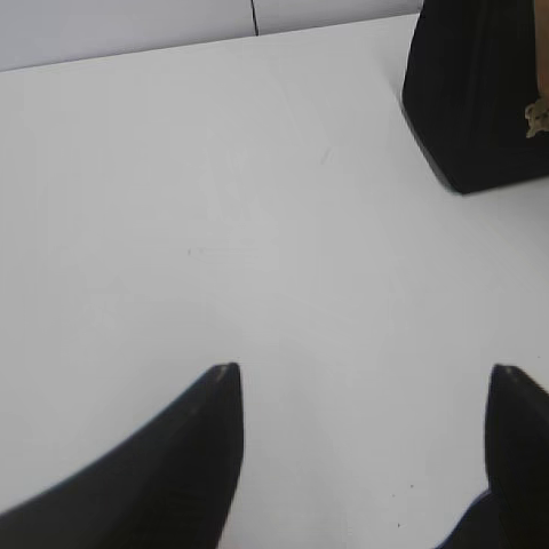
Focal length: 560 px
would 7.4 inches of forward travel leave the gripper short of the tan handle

Yep

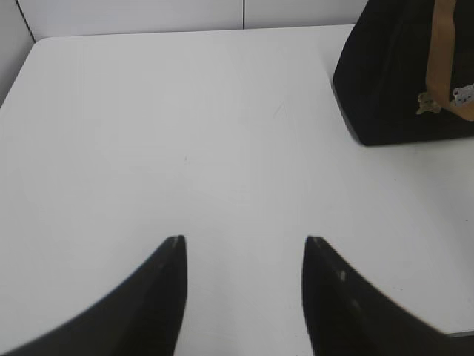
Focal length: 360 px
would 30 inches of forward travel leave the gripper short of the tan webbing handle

Nope

